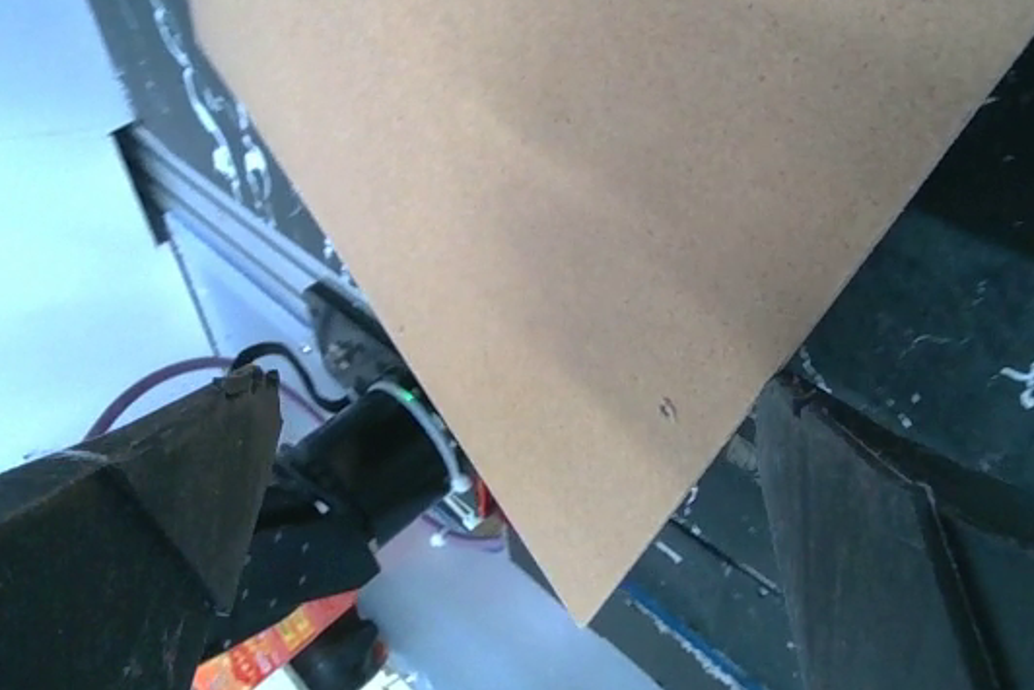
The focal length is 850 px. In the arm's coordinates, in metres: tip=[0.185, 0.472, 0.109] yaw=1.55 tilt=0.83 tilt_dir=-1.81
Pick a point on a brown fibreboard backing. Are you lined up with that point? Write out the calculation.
Brown fibreboard backing: at (611, 45)
Where the gripper would land if it went straight down: (760, 213)
Gap right in the picture ≈ -0.048 m
Gap up in the picture ≈ 0.024 m
Picture right, in the arm's axes = (cos(yaw), sin(yaw)) = (cos(1.55), sin(1.55)) = (0.021, 1.000)
Picture up, in the arm's axes = (-sin(yaw), cos(yaw)) = (-1.000, 0.021)
Move = gap right × picture right + gap up × picture up = -0.048 × (0.021, 1.000) + 0.024 × (-1.000, 0.021) = (-0.025, -0.047) m
Goal = tip + move = (0.185, 0.472) + (-0.025, -0.047) = (0.160, 0.425) m
Distance to move = √((-0.025)² + (-0.047)²) = 0.053 m
Lined up (within 0.02 m)? 0.053 ≥ 0.02, so no
